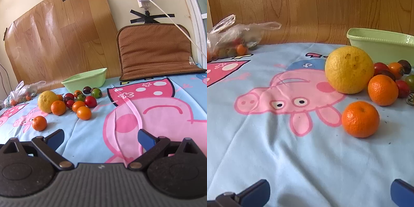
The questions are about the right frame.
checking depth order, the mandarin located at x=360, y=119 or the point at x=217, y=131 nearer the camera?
the mandarin located at x=360, y=119
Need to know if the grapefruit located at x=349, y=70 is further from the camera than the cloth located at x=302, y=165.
yes
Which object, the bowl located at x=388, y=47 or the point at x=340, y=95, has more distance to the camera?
the bowl located at x=388, y=47
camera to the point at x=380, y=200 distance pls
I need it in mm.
130 millimetres
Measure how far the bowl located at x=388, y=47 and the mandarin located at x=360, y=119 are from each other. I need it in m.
0.222 metres
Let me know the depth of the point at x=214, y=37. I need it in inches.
18.5 inches
